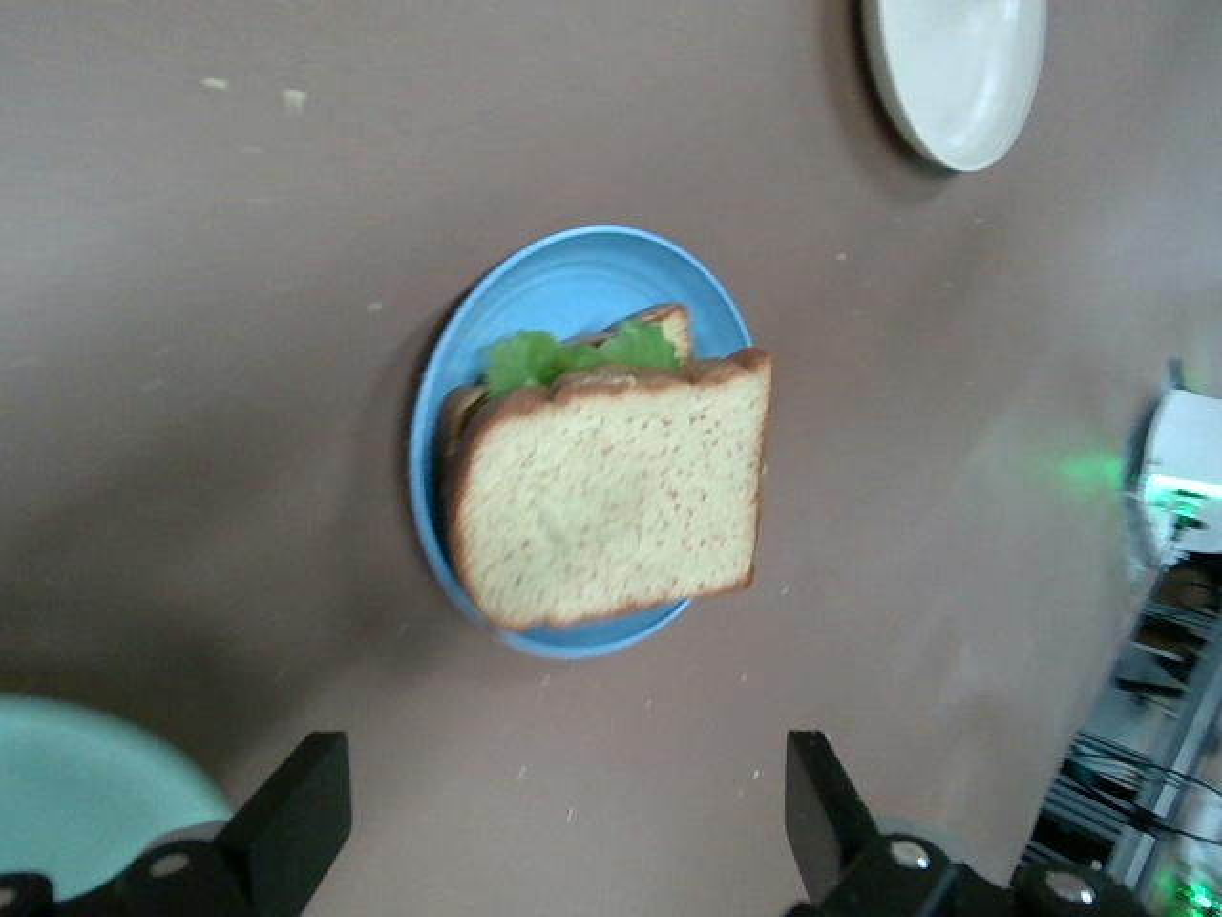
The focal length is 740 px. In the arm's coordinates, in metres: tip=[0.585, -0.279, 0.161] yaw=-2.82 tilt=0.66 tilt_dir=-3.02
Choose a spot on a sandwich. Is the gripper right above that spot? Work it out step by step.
Sandwich: pixel (604, 453)
Spot straight below the gripper: (333, 555)
Gap right in the picture ≈ 0.095 m
Gap up in the picture ≈ 0.037 m
Picture right, in the arm's axes = (cos(yaw), sin(yaw)) = (cos(-2.82), sin(-2.82)) = (-0.949, -0.316)
Picture up, in the arm's axes = (-sin(yaw), cos(yaw)) = (0.316, -0.949)
Move = gap right * picture right + gap up * picture up = 0.095 * (-0.949, -0.316) + 0.037 * (0.316, -0.949) = (-0.078, -0.065) m
New position = tip + move = (0.585, -0.279) + (-0.078, -0.065) = (0.507, -0.344) m
Length of the move = sqrt((-0.078)^2 + (-0.065)^2) = 0.102 m
Lined up (within 0.02 m)? 0.102 >= 0.02, so no
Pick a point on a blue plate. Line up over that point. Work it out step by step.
Blue plate: pixel (569, 285)
Spot straight below the gripper: (333, 555)
Gap right in the picture ≈ 0.117 m
Gap up in the picture ≈ 0.105 m
Picture right, in the arm's axes = (cos(yaw), sin(yaw)) = (cos(-2.82), sin(-2.82)) = (-0.949, -0.316)
Picture up, in the arm's axes = (-sin(yaw), cos(yaw)) = (0.316, -0.949)
Move = gap right * picture right + gap up * picture up = 0.117 * (-0.949, -0.316) + 0.105 * (0.316, -0.949) = (-0.078, -0.137) m
New position = tip + move = (0.585, -0.279) + (-0.078, -0.137) = (0.507, -0.416) m
Length of the move = sqrt((-0.078)^2 + (-0.137)^2) = 0.158 m
Lined up to begin with (within 0.02 m)? 0.158 >= 0.02, so no
